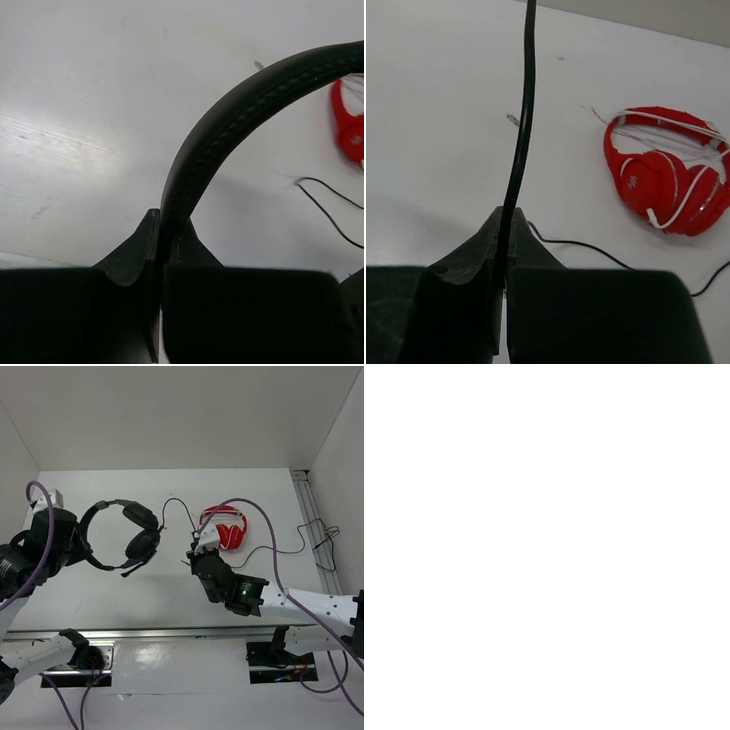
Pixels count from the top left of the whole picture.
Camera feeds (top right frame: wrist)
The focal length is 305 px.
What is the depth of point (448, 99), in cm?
49.7
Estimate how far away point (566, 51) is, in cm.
55.9
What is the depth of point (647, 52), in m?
0.56
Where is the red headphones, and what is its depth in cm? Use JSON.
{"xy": [672, 174], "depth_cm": 34.0}
